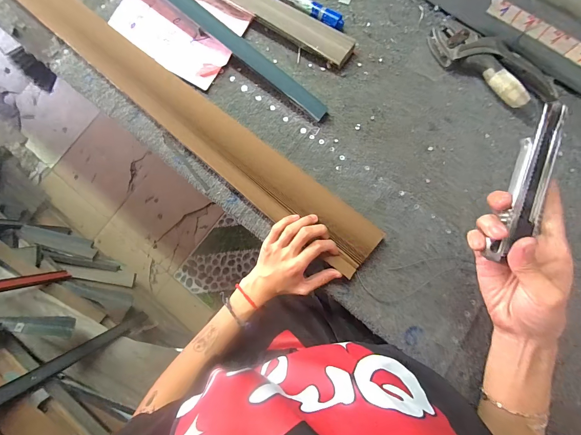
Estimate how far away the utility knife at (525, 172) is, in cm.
26.4
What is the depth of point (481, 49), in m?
0.387
